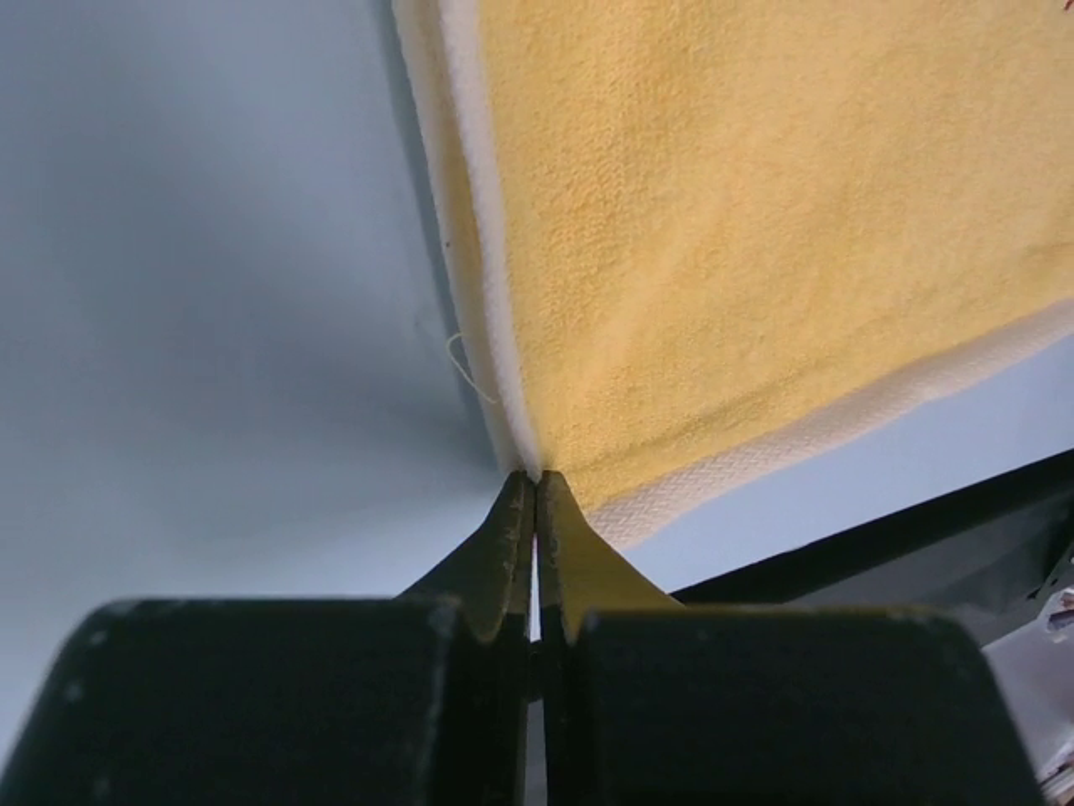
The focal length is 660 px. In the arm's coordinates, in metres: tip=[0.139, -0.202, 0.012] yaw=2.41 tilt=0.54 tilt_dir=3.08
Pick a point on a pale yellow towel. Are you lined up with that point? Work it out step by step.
Pale yellow towel: pixel (774, 222)
Going straight down, the gripper lands at: (518, 464)
Offset right in the image ≈ 0.068 m
Offset up in the image ≈ 0.048 m
Image right, in the arm's axes = (cos(yaw), sin(yaw)) = (cos(2.41), sin(2.41)) = (-0.744, 0.668)
Image up, in the arm's axes = (-sin(yaw), cos(yaw)) = (-0.668, -0.744)
Move = offset right × image right + offset up × image up = 0.068 × (-0.744, 0.668) + 0.048 × (-0.668, -0.744) = (-0.083, 0.010) m
Goal = tip + move = (0.139, -0.202) + (-0.083, 0.010) = (0.056, -0.192) m
Length of the move = √((-0.083)² + 0.010²) = 0.084 m
Lined up (within 0.02 m)? 0.084 ≥ 0.02, so no
